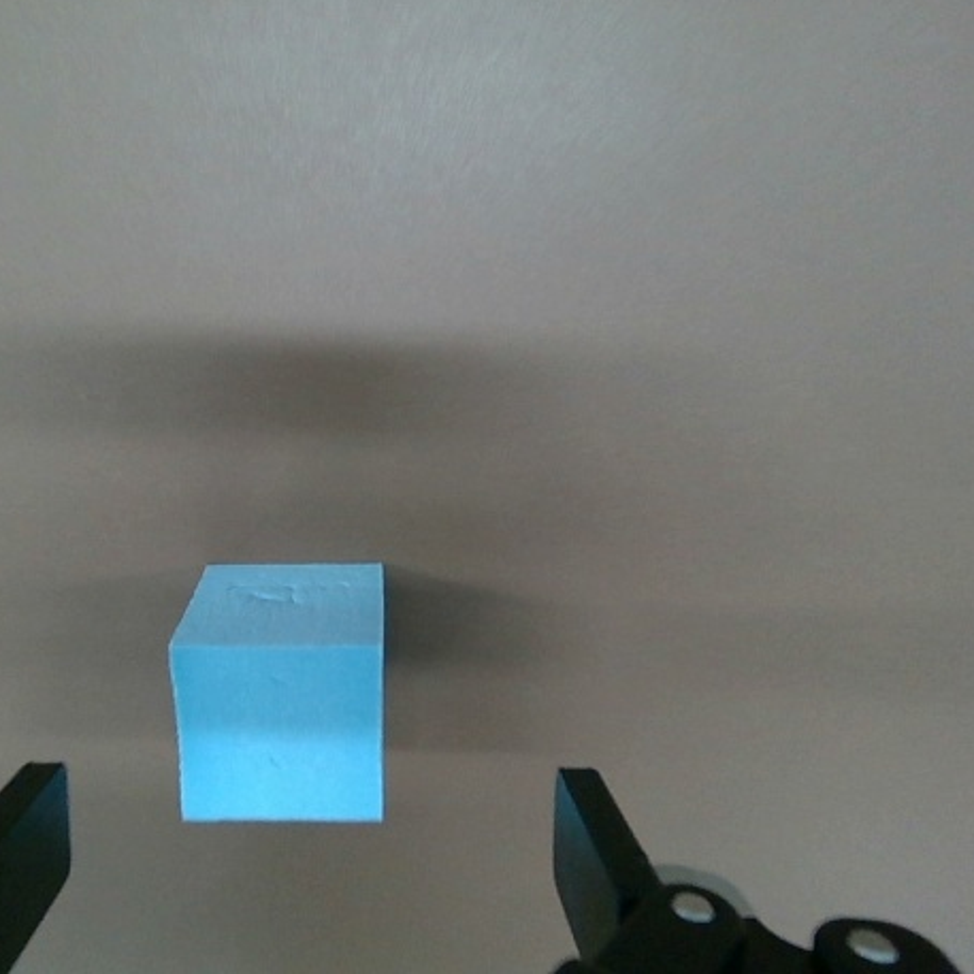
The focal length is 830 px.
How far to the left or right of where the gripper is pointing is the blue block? 1.2 cm to the left.
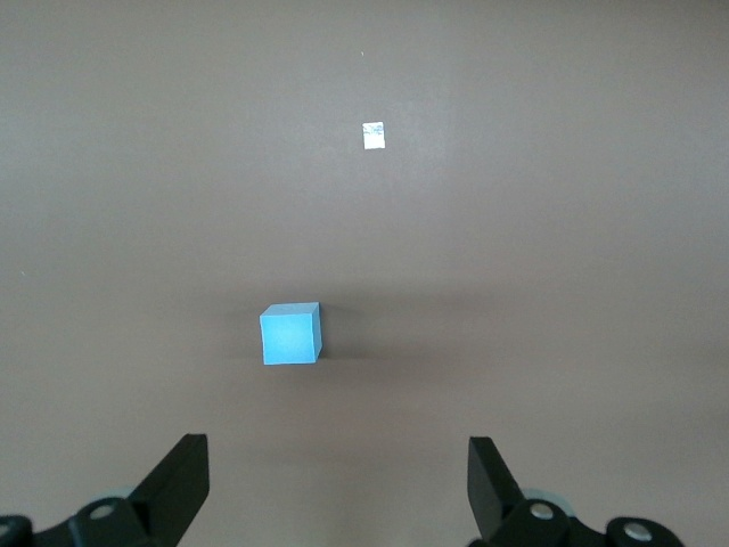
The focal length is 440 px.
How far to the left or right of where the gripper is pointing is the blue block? 8.0 cm to the left.
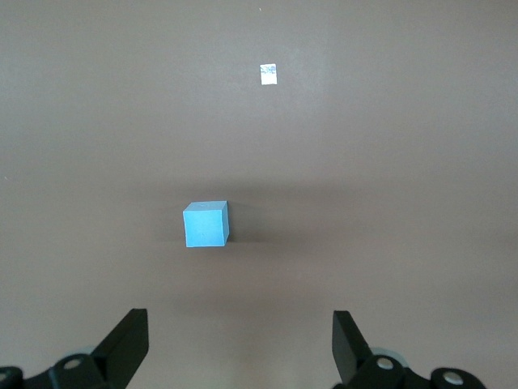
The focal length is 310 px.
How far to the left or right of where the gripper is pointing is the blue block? 7.6 cm to the left.
